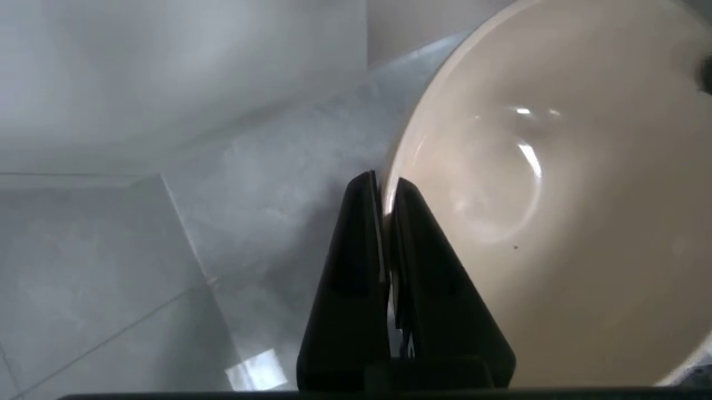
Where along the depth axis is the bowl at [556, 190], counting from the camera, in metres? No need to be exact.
~0.16 m
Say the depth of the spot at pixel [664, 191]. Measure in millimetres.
~146 mm
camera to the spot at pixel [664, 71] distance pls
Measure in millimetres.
~130 mm
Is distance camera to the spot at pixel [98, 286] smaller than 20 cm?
no
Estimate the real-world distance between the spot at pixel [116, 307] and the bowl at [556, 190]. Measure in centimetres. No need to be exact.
~58 cm
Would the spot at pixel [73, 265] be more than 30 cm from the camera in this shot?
yes
